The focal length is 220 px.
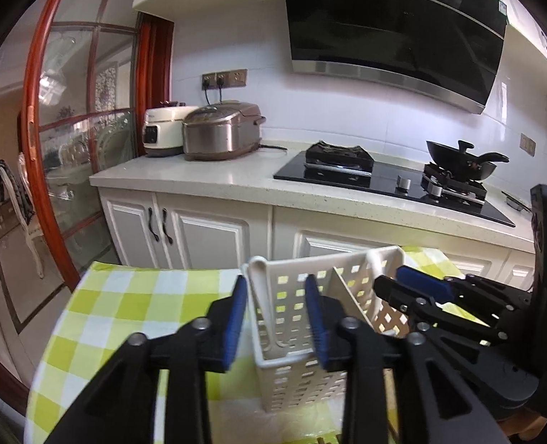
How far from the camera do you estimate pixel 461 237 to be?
40.3 cm

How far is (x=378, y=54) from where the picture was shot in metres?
0.595

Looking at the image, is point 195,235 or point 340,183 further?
point 195,235

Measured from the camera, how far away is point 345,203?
44.9 cm

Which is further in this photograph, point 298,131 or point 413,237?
point 298,131

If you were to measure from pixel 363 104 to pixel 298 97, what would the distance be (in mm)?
298

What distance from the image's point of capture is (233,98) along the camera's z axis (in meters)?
0.970

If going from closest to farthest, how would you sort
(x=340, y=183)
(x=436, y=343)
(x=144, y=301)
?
(x=436, y=343) < (x=144, y=301) < (x=340, y=183)

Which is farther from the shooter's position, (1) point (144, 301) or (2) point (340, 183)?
(2) point (340, 183)

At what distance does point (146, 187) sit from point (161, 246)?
0.233 m

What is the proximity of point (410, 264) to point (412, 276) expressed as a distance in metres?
0.307

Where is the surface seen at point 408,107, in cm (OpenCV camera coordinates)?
(60.7, -52.3, 76.8)

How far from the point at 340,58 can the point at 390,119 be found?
14.01 inches

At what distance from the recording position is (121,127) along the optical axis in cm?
93.2

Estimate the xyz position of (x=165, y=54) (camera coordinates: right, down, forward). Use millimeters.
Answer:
(-618, -959, 879)

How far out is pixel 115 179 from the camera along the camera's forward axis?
620mm

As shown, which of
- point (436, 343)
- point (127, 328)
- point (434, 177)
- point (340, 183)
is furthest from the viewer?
point (434, 177)

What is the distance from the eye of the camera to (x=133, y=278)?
332 millimetres

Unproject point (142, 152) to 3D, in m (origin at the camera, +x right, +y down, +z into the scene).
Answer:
(-0.744, -0.397, 1.052)

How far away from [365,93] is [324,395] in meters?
1.045

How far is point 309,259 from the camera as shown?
0.566ft

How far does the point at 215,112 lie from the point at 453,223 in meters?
0.770

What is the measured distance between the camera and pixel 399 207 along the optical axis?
1.389ft
